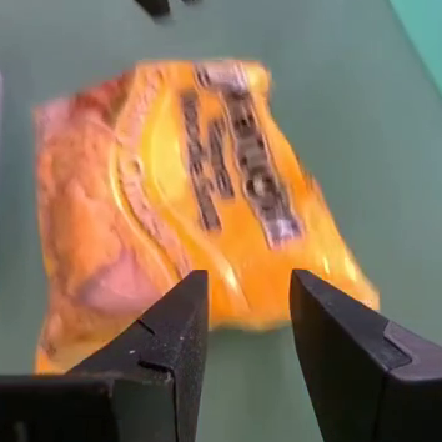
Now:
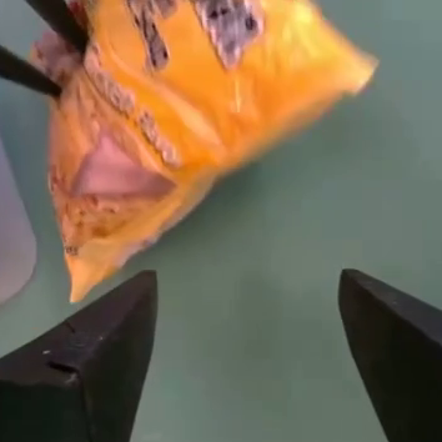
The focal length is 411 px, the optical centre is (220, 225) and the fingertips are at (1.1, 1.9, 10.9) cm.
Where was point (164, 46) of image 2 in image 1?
[218, 219]
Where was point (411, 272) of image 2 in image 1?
out of view
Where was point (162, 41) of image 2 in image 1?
[217, 215]
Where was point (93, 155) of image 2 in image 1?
[109, 270]
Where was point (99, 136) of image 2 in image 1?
[120, 253]
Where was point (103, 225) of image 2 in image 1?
[91, 334]
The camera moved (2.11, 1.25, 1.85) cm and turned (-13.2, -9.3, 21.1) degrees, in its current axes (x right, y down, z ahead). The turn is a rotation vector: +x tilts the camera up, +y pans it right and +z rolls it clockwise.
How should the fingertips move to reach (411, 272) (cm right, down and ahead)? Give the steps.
In image 1: out of view, so can't triangulate
Estimated depth ≈ 12.6 cm
Right of the camera = (x - centre x) × depth / focal length = (411 - 220) × 12.6 / 411 = 5.9 cm
Down from the camera = (y - centre y) × depth / focal length = (272 - 225) × 12.6 / 411 = 1.4 cm
Offset = (right, down, depth) - fingertips = (5.9, 1.4, 12.6) - (1.1, 1.9, 10.9) = (4.8, -0.5, 1.7) cm
Between the fingers? no
